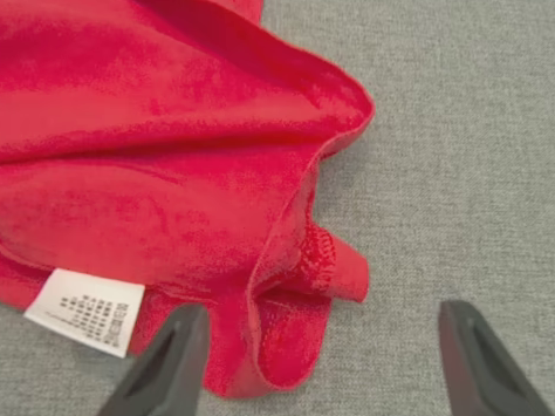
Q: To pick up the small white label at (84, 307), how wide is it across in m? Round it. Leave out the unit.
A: 0.02
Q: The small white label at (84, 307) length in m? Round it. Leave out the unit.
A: 0.03
